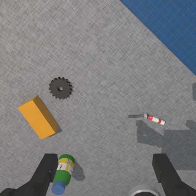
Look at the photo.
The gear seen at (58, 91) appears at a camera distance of 38.8cm.
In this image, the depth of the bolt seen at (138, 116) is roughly 40.3cm.
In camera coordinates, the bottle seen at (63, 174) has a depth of 40.6cm.
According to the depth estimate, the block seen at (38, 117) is 39.3cm from the camera.
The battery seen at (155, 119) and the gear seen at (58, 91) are 23.7cm apart.
